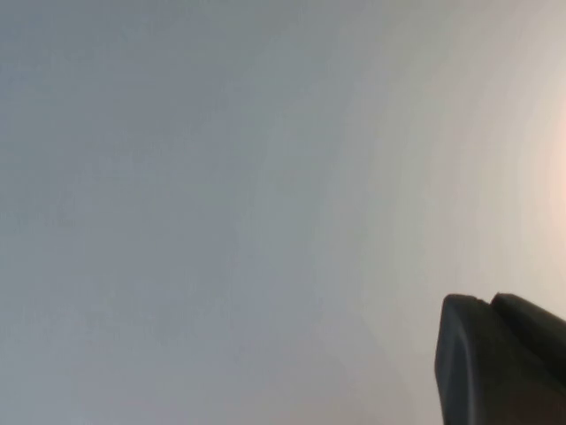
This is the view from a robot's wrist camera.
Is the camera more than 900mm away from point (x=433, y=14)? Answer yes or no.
No
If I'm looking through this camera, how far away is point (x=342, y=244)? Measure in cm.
Approx. 69.2cm
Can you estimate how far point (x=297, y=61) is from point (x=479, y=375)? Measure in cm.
Approx. 59.3cm
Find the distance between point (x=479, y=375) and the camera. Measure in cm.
Approx. 7.9cm
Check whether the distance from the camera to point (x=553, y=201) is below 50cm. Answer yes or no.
No
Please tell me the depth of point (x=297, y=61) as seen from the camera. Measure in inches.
Approx. 24.9in
